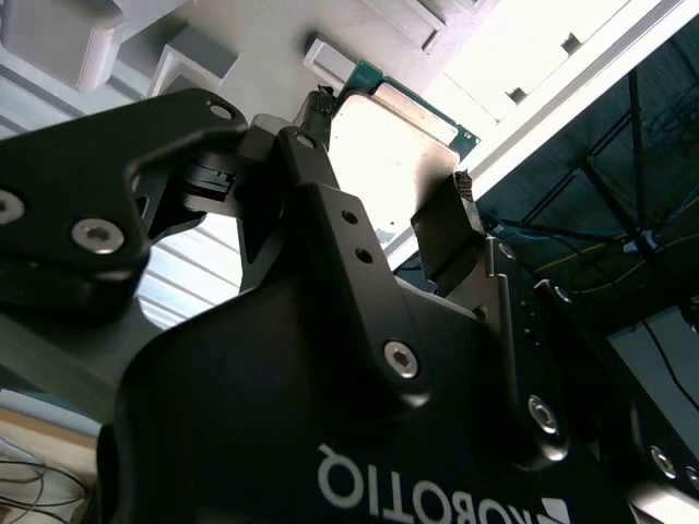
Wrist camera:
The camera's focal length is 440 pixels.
What's the depth to the point at (389, 348)? Report lengths in inches. approx. 2.9 inches
In this picture, how far from the camera is the point at (465, 201)? Report lengths in inches. approx. 6.2 inches
How far from the camera would you say the point at (488, 274) is? Report lengths in inches. approx. 4.8 inches
is the point at (448, 331) nearer to camera compared to the point at (656, 85)
Yes or no? yes
What's the depth to the point at (679, 393)? Report lengths in inches. approx. 45.4 inches
